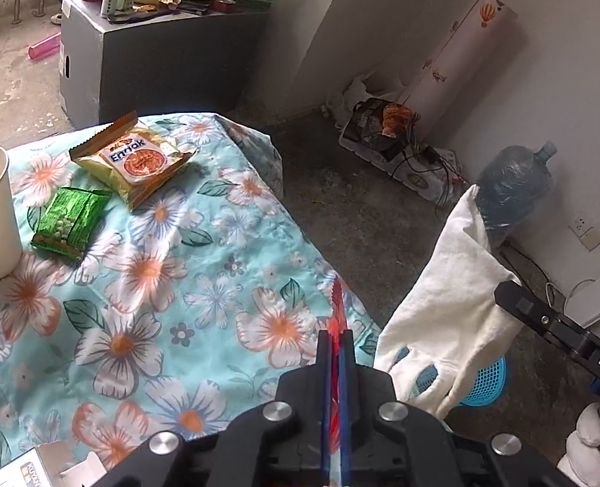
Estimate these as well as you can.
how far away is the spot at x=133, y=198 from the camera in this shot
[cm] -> approximately 29.9 cm
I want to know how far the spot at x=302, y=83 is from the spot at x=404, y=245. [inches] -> approximately 27.5 in
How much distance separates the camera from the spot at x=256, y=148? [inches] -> approximately 20.6 in
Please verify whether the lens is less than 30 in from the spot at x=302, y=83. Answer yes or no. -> no
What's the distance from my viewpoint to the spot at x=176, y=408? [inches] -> approximately 8.8 in
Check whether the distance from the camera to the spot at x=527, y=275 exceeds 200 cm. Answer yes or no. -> no
